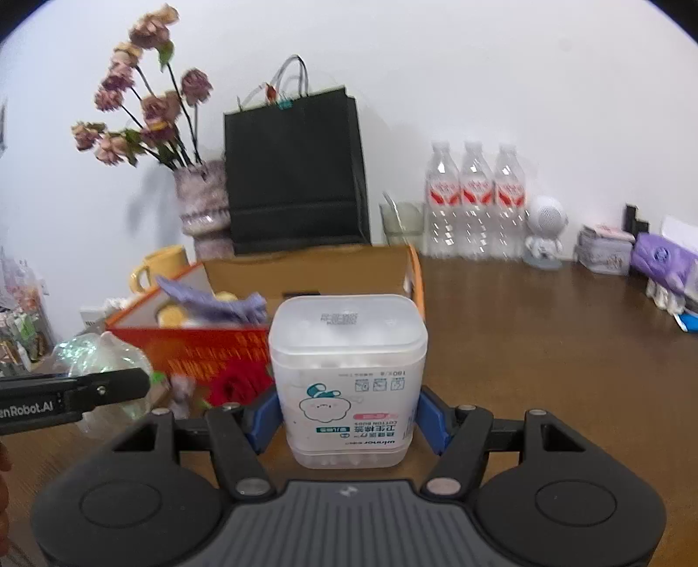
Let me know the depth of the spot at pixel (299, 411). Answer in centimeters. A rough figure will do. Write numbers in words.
eleven centimetres
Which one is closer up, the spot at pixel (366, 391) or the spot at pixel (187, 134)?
the spot at pixel (366, 391)
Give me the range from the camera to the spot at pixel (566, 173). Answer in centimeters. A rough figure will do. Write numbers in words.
forty-nine centimetres
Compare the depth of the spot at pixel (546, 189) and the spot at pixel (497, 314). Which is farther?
the spot at pixel (546, 189)
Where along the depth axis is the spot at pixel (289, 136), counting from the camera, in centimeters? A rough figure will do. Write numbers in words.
fifty centimetres
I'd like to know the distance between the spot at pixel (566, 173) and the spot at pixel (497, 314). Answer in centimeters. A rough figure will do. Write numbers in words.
thirty-nine centimetres
